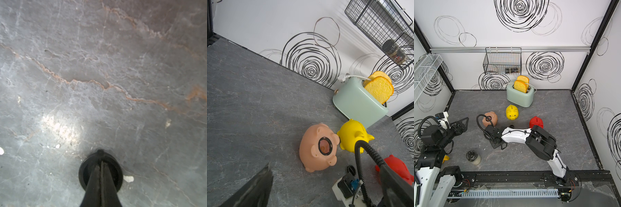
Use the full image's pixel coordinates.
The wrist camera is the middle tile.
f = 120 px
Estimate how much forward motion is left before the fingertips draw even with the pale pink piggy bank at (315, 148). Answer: approximately 0.141 metres
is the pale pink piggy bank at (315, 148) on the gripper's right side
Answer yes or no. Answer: no
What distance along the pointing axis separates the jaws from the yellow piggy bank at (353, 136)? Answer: approximately 0.253 metres
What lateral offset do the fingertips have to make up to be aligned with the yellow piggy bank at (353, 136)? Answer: 0.099 metres right
